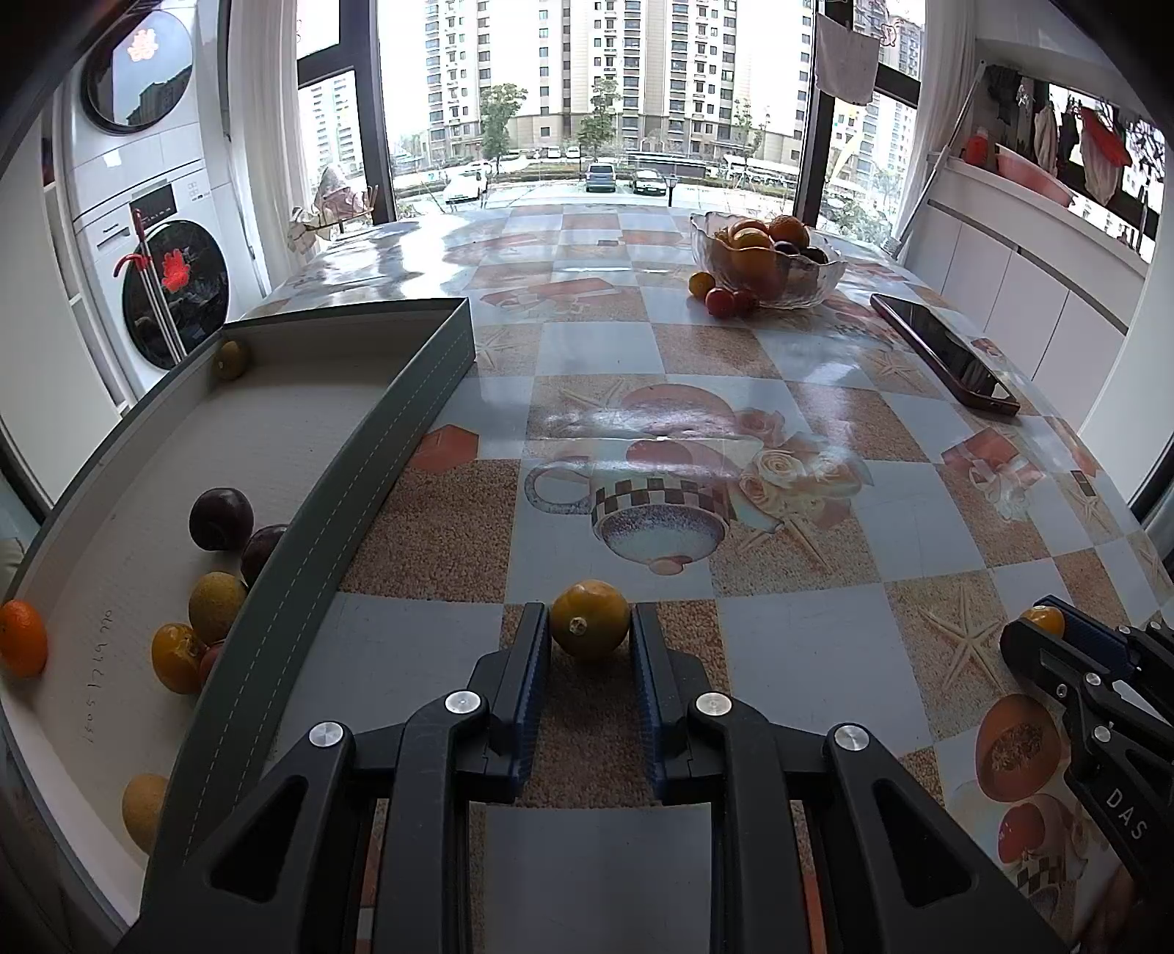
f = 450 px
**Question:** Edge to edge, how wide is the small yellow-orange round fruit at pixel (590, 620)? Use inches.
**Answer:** 0.8 in

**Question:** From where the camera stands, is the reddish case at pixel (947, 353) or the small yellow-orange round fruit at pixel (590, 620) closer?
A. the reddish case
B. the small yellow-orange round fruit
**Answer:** B

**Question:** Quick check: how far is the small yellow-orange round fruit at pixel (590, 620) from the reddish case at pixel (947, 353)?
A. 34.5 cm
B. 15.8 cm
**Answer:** A

